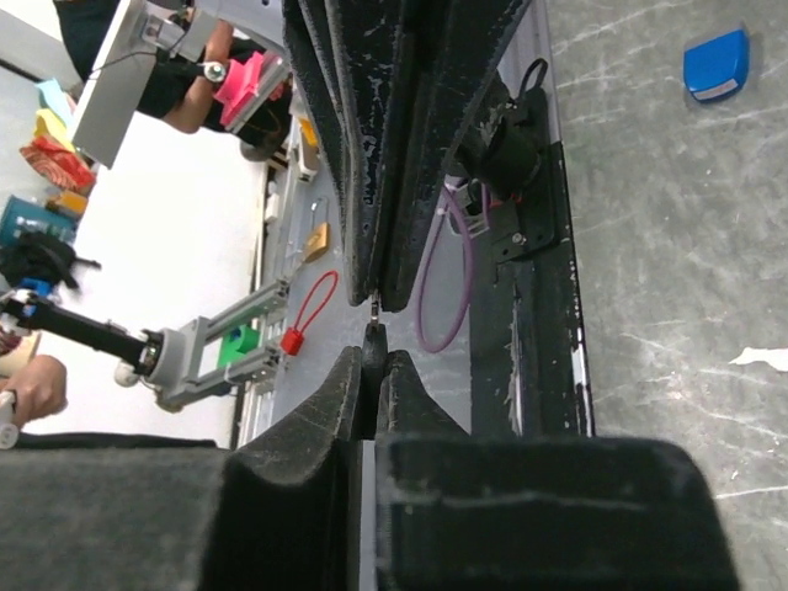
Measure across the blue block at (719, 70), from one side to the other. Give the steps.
Actual size ~ 4.8 cm
Opposite edges: (708, 41), (730, 96)
Size in pixels = sqrt((730 - 708)**2 + (96 - 41)**2) = 59 px
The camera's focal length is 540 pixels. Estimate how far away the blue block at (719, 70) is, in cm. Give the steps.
Depth = focal length * actual size / size in pixels = 540 * 4.8 / 59 = 43.9 cm
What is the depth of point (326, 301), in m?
0.766
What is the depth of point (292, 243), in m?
0.921
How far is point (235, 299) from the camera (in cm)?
269.0
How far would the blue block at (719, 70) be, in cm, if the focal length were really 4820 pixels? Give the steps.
Depth = focal length * actual size / size in pixels = 4820 * 4.8 / 59 = 392.1 cm
